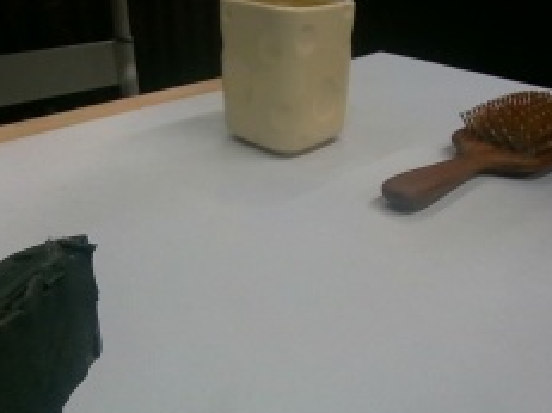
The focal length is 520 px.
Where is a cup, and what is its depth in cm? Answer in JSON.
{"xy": [285, 65], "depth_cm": 36.8}
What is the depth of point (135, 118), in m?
0.47
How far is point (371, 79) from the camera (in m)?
0.61
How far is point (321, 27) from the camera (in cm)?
36.9
